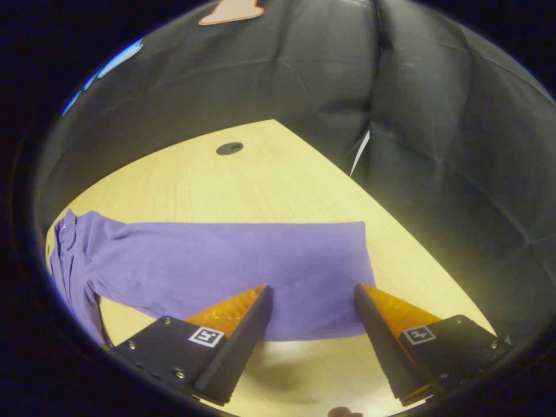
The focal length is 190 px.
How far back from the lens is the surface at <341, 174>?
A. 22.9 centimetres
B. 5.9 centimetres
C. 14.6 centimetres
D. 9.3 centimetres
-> A
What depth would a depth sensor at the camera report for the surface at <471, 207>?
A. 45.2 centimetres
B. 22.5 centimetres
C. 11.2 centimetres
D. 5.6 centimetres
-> B
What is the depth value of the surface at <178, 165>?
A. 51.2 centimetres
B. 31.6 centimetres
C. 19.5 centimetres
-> B
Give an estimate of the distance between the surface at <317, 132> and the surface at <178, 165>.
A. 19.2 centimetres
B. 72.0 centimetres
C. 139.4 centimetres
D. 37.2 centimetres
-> D
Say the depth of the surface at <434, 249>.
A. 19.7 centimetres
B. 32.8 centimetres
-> B
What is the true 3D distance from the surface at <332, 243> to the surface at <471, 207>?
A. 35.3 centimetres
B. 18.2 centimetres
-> A
